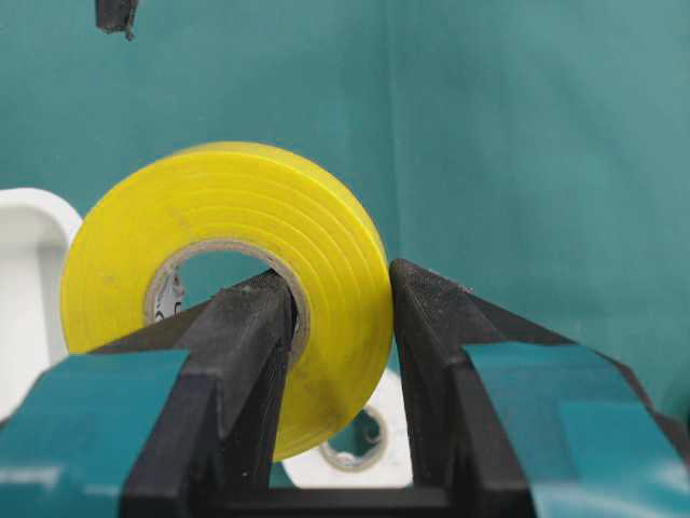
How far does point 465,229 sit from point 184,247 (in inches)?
10.25

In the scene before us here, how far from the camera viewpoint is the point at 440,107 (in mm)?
378

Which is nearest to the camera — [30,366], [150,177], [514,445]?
[514,445]

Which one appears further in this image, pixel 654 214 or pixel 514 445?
pixel 654 214

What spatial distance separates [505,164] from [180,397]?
1.063ft

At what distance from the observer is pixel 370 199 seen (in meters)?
0.38

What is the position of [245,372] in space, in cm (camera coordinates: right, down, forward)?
(-1.3, 1.7, 9.8)

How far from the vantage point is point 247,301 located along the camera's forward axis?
12.5cm

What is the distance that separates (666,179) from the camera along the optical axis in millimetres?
377

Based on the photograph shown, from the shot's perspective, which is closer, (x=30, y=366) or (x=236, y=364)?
(x=236, y=364)

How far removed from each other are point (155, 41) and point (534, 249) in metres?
0.24

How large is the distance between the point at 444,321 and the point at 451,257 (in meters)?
0.27

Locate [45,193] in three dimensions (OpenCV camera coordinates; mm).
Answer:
(-142, -30, 336)

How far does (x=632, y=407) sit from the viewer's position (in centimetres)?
7.5

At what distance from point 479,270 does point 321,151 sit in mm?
108

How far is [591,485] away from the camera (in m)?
0.07

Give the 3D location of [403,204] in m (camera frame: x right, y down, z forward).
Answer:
(0.038, -0.028, 0.377)

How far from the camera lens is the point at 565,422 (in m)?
0.07

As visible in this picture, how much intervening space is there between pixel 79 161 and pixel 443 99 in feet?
0.67

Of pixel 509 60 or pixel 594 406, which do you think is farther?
pixel 509 60

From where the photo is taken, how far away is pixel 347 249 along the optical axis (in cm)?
13.8

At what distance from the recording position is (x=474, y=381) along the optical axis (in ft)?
0.28

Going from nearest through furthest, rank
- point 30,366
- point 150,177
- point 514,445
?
point 514,445 → point 150,177 → point 30,366
